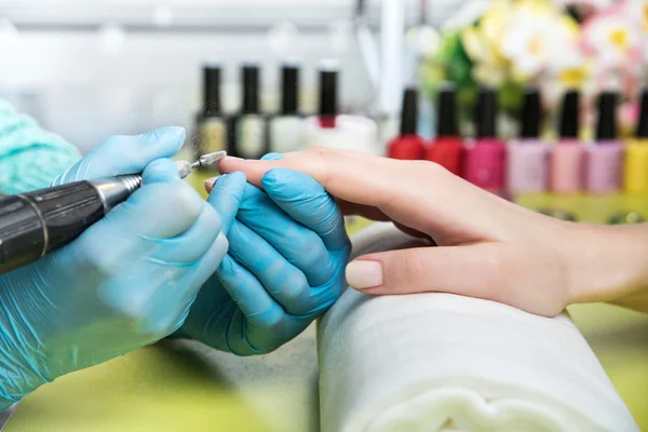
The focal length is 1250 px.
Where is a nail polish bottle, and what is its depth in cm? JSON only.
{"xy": [528, 150], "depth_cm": 95.0}
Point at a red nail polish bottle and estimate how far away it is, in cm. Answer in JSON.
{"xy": [447, 134], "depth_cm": 96.4}
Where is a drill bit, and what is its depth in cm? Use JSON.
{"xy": [199, 163], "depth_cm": 60.1}
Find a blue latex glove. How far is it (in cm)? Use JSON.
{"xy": [271, 262], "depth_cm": 59.6}
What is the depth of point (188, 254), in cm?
56.2
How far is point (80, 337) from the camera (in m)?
0.56
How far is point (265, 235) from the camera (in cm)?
59.8
